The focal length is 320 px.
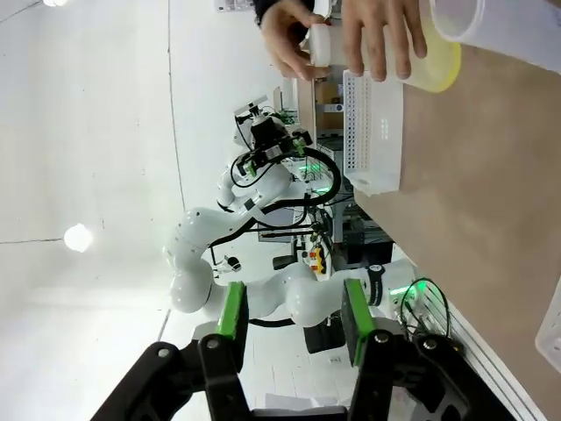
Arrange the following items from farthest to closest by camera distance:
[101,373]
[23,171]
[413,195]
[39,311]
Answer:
[23,171], [39,311], [101,373], [413,195]

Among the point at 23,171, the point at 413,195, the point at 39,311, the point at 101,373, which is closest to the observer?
the point at 413,195

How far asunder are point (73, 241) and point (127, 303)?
1.919 meters

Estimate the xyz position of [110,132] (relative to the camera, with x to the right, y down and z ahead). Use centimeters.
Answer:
(-255.2, -122.9, 415.2)

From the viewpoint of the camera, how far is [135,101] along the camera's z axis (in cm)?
403.9

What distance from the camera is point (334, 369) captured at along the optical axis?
2714mm

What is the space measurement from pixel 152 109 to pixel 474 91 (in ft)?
14.686

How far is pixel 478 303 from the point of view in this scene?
41.4 cm

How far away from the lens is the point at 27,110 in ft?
12.198

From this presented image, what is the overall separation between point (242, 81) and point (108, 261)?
3523mm

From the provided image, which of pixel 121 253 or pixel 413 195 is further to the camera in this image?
pixel 121 253

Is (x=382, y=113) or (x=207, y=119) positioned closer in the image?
(x=382, y=113)

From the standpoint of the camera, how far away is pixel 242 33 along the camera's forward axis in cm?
385.9

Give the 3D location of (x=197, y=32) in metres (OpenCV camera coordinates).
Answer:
(-1.157, -2.502, 3.787)

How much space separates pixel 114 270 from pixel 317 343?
11.232 ft

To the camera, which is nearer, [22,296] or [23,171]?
[22,296]

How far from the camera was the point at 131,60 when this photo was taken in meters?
3.822

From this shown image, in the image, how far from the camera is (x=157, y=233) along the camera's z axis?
15.507ft

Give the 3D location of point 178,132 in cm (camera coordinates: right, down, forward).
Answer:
(-146.4, -117.2, 425.3)

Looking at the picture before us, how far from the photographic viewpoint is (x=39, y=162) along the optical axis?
13.391 feet

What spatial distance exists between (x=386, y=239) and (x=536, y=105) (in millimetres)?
2012

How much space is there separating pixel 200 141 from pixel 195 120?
1.018 ft

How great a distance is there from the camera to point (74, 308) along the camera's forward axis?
3418 millimetres
